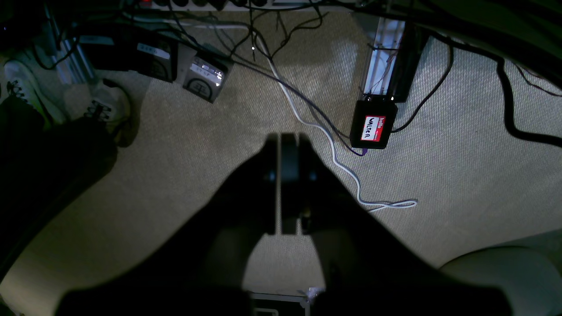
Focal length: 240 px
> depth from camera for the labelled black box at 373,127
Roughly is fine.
The depth is 0.63 m.
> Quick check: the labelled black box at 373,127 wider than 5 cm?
Yes
